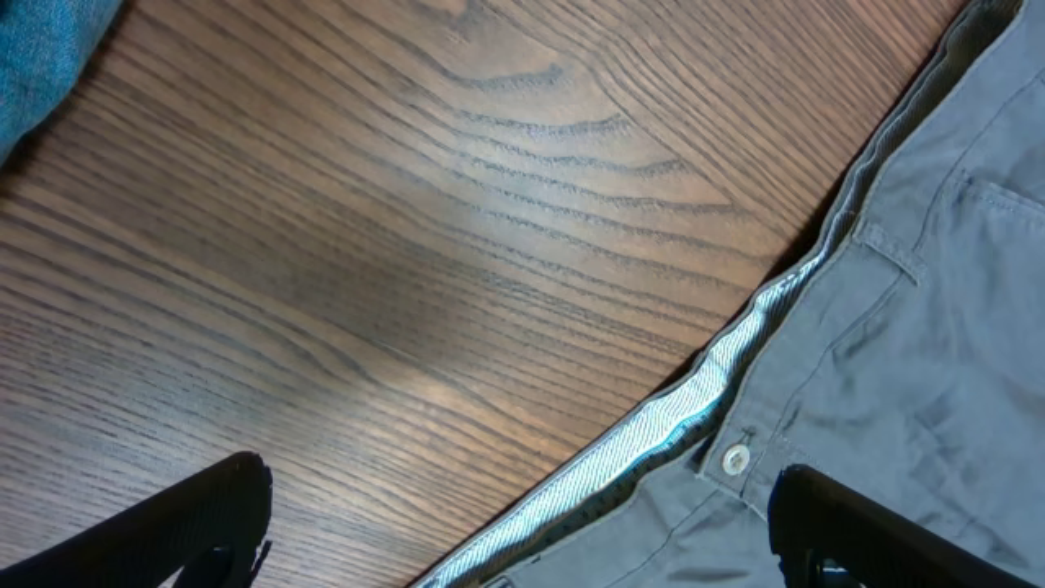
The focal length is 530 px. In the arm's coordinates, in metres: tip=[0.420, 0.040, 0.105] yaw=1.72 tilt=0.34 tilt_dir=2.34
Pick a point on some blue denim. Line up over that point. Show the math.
Blue denim: at (53, 30)
Spot straight below the gripper: (437, 310)
Offset right in the image ~ -0.095 m
Offset up in the image ~ 0.086 m
Image right, in the arm's axes = (cos(yaw), sin(yaw)) = (cos(1.72), sin(1.72)) = (-0.149, 0.989)
Image up, in the arm's axes = (-sin(yaw), cos(yaw)) = (-0.989, -0.149)
Move = offset right * image right + offset up * image up = -0.095 * (-0.149, 0.989) + 0.086 * (-0.989, -0.149) = (-0.071, -0.107) m
Target = tip + move = (0.420, 0.040) + (-0.071, -0.107) = (0.349, -0.067) m
Distance to move = sqrt((-0.071)**2 + (-0.107)**2) = 0.128 m
Lined up already (within 0.02 m)? 0.128 >= 0.02, so no
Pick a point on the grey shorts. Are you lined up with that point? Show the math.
Grey shorts: at (869, 378)
Spot straight below the gripper: (437, 310)
Offset right in the image ~ 0.220 m
Offset up in the image ~ -0.051 m
Image right, in the arm's axes = (cos(yaw), sin(yaw)) = (cos(1.72), sin(1.72)) = (-0.149, 0.989)
Image up, in the arm's axes = (-sin(yaw), cos(yaw)) = (-0.989, -0.149)
Move = offset right * image right + offset up * image up = 0.220 * (-0.149, 0.989) + (-0.051) * (-0.989, -0.149) = (0.018, 0.225) m
Target = tip + move = (0.420, 0.040) + (0.018, 0.225) = (0.438, 0.265) m
Distance to move = sqrt(0.018**2 + 0.225**2) = 0.226 m
Lined up (within 0.02 m)? 0.226 >= 0.02, so no
